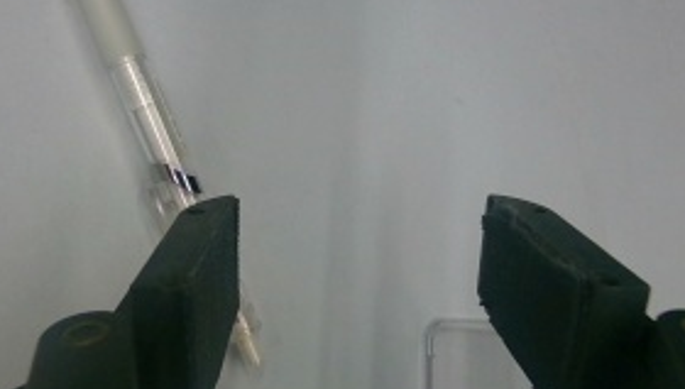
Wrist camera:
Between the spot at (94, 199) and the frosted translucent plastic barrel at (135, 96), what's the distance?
33 mm
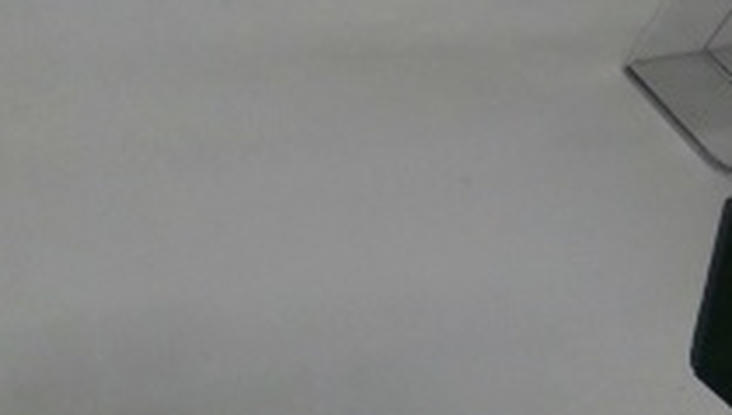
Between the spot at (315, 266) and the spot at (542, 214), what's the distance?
76 mm
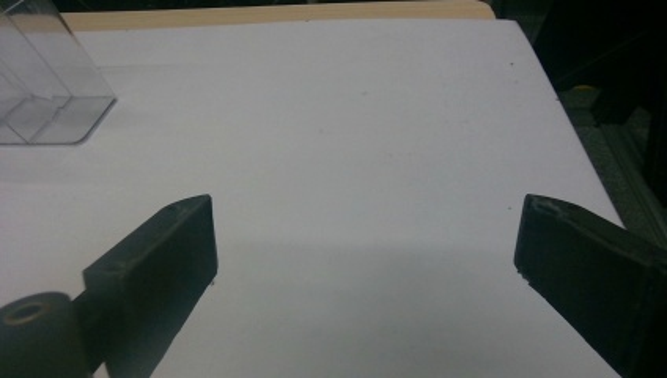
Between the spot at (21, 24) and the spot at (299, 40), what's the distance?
208 mm
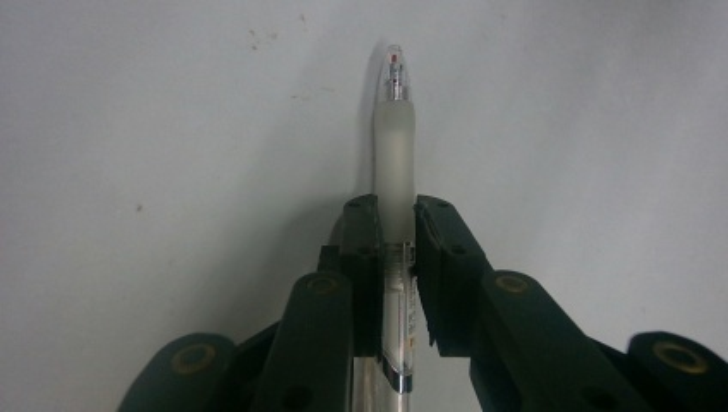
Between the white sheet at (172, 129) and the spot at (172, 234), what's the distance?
26 mm
